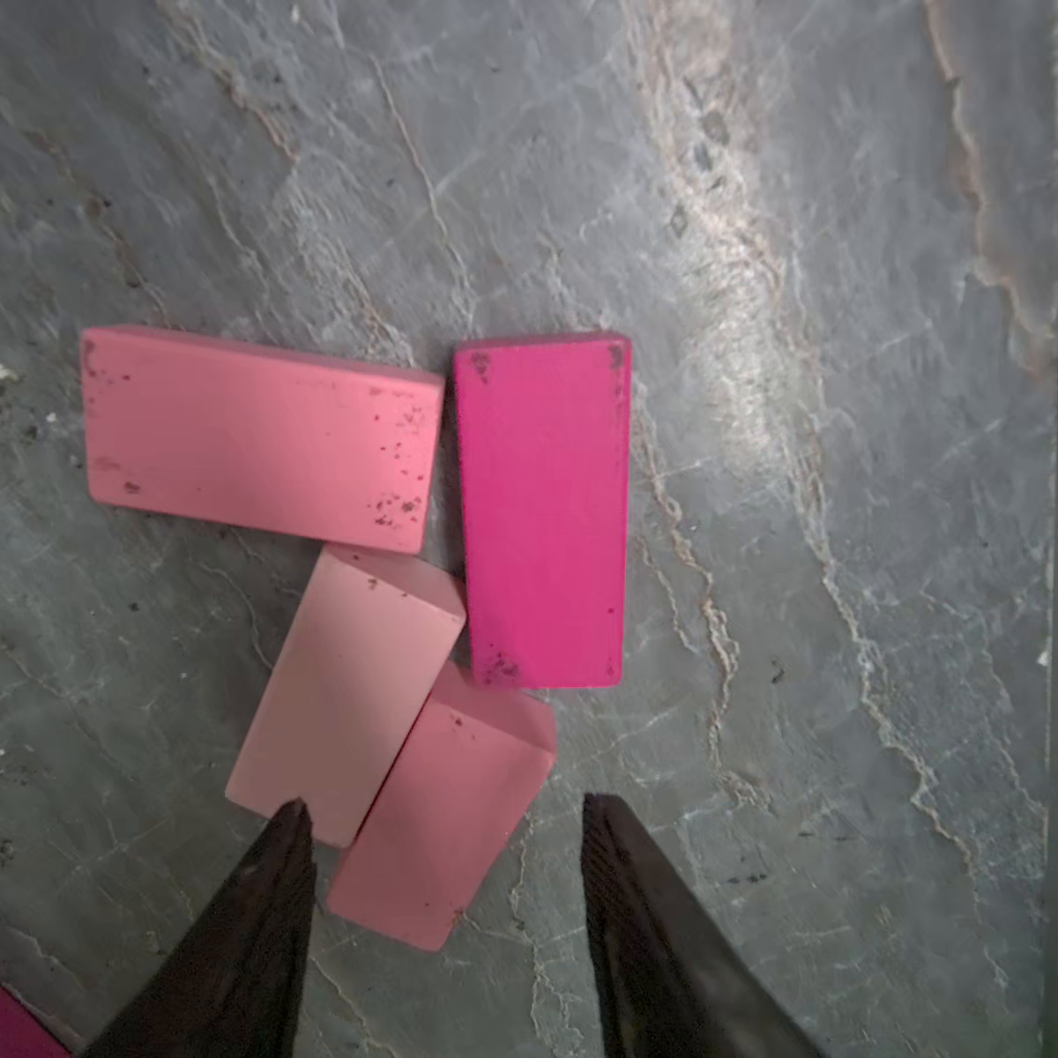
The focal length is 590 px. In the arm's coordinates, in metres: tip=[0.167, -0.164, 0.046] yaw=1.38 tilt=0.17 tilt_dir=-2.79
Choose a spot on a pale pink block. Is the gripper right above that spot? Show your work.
Pale pink block: at (347, 697)
Going straight down, the gripper lands at: (460, 733)
Gap right in the image ~ -0.023 m
Gap up in the image ~ 0.007 m
Image right, in the arm's axes = (cos(yaw), sin(yaw)) = (cos(1.38), sin(1.38)) = (0.190, 0.982)
Image up, in the arm's axes = (-sin(yaw), cos(yaw)) = (-0.982, 0.190)
Move = gap right * image right + gap up * image up = -0.023 * (0.190, 0.982) + 0.007 * (-0.982, 0.190) = (-0.011, -0.021) m
New position = tip + move = (0.167, -0.164) + (-0.011, -0.021) = (0.156, -0.185) m
Length of the move = sqrt((-0.011)**2 + (-0.021)**2) = 0.024 m
Lined up (within 0.02 m)? 0.024 >= 0.02, so no
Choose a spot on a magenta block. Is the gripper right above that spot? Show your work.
Magenta block: at (540, 514)
Going straight down, the gripper lands at: (460, 733)
Gap right in the image ~ 0.014 m
Gap up in the image ~ 0.044 m
Image right, in the arm's axes = (cos(yaw), sin(yaw)) = (cos(1.38), sin(1.38)) = (0.190, 0.982)
Image up, in the arm's axes = (-sin(yaw), cos(yaw)) = (-0.982, 0.190)
Move = gap right * image right + gap up * image up = 0.014 * (0.190, 0.982) + 0.044 * (-0.982, 0.190) = (-0.041, 0.022) m
New position = tip + move = (0.167, -0.164) + (-0.041, 0.022) = (0.126, -0.142) m
Length of the move = sqrt((-0.041)**2 + 0.022**2) = 0.047 m
Lined up (within 0.02 m)? 0.047 >= 0.02, so no
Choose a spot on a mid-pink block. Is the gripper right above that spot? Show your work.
Mid-pink block: at (429, 851)
Going straight down, the gripper lands at: (460, 733)
Gap right in the image ~ -0.006 m
Gap up in the image ~ -0.030 m
Image right, in the arm's axes = (cos(yaw), sin(yaw)) = (cos(1.38), sin(1.38)) = (0.190, 0.982)
Image up, in the arm's axes = (-sin(yaw), cos(yaw)) = (-0.982, 0.190)
Move = gap right * image right + gap up * image up = -0.006 * (0.190, 0.982) + (-0.030) * (-0.982, 0.190) = (0.028, -0.012) m
New position = tip + move = (0.167, -0.164) + (0.028, -0.012) = (0.195, -0.176) m
Length of the move = sqrt(0.028**2 + (-0.012)**2) = 0.030 m
Lined up (within 0.02 m)? 0.030 >= 0.02, so no
